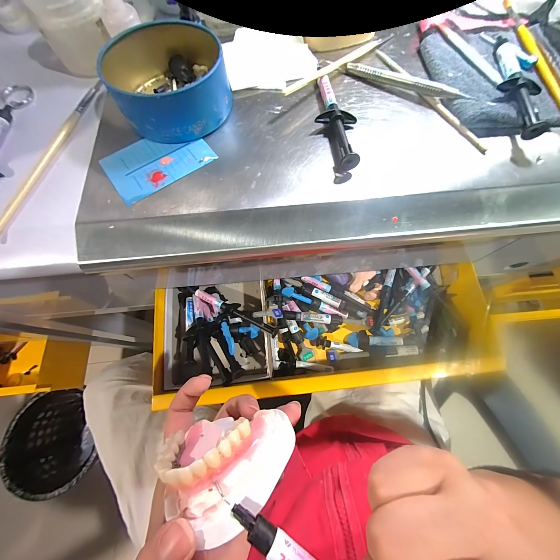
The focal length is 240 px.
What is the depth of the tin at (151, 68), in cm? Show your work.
Opposite edges: (100, 80), (228, 80)
Real span ~ 10.9 cm
Span in the image = 228 - 100 = 128 px
Distance from the camera = focal length * real span / span in the image = 240 * 10.9 / 128 = 20.4 cm
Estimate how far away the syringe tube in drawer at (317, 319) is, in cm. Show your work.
Opposite edges: (283, 314), (343, 320)
Real span ~ 8.0 cm
Span in the image = sqrt((343 - 283)**2 + (320 - 314)**2) = 60 px
Distance from the camera = focal length * real span / span in the image = 240 * 8.0 / 60 = 32.0 cm
